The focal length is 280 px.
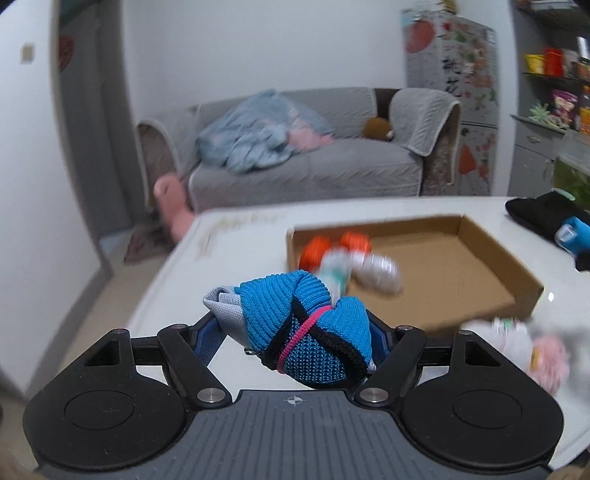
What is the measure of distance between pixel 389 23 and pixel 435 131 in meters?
1.09

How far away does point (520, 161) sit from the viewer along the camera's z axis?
1225 mm

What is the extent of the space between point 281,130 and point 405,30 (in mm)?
1294

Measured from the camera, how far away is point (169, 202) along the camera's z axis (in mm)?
1085

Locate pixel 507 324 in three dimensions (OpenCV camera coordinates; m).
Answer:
(0.250, 0.087, 0.242)

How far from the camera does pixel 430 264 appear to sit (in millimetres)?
404

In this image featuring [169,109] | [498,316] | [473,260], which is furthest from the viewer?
[169,109]

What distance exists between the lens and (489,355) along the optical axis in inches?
2.75

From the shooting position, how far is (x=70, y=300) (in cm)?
96.7

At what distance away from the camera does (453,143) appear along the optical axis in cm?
122.5

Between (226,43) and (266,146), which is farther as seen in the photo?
(226,43)

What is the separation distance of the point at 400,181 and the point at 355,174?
9.68 inches

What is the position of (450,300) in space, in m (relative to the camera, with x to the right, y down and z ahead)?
(0.215, 0.069, 0.332)

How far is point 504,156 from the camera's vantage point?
4.499 ft

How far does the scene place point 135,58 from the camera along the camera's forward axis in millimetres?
1405

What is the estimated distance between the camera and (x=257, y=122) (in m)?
1.41

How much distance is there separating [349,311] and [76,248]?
1451 millimetres

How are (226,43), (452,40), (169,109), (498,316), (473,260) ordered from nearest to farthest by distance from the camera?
(498,316) → (473,260) → (452,40) → (226,43) → (169,109)

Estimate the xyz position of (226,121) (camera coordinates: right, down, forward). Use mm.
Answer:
(-395, -753, 1461)

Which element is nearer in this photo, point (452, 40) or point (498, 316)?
point (498, 316)

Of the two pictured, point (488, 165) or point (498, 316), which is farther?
point (488, 165)

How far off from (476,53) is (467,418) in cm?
196.6

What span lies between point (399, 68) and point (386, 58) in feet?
0.42
